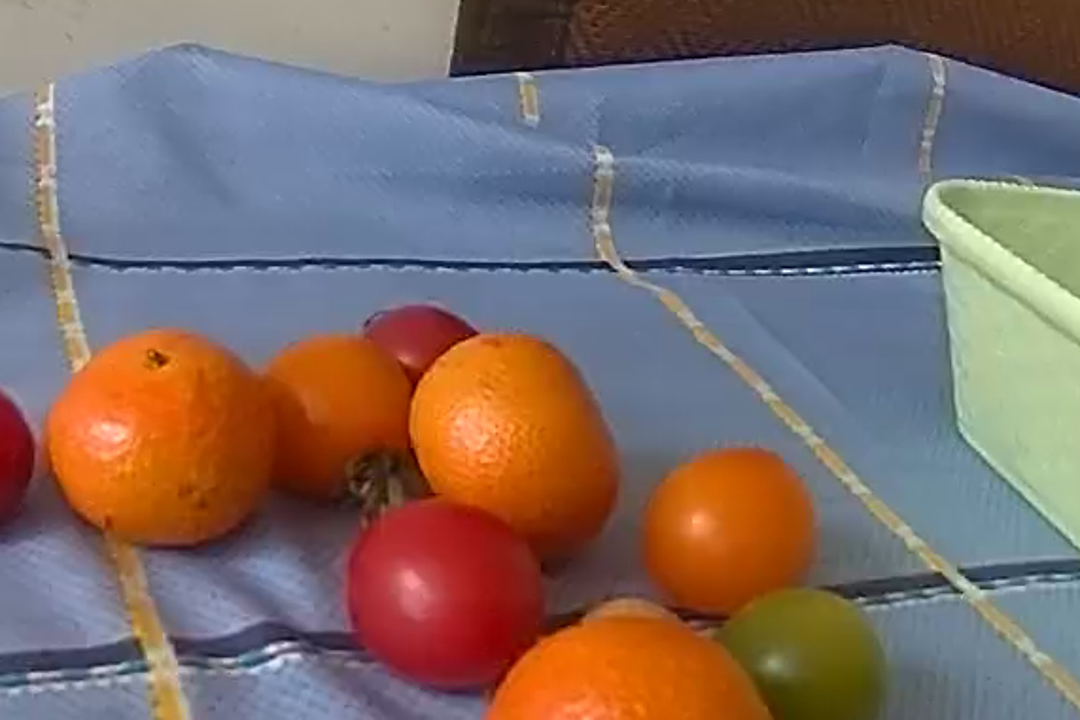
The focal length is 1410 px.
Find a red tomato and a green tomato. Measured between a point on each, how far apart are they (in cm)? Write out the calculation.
Red tomato: pixel (449, 598), depth ≈ 20.2 cm
Green tomato: pixel (816, 658), depth ≈ 19.4 cm
Gap across the image ≈ 5.3 cm
Depth gap = 20.2 - 19.4 = 0.8 cm
Distance = √(gap across the image² + depth gap²) = √(5.3² + 0.8²) = 5.4 cm
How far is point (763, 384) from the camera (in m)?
0.323
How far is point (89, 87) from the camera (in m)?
0.370
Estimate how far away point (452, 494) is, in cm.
23.1
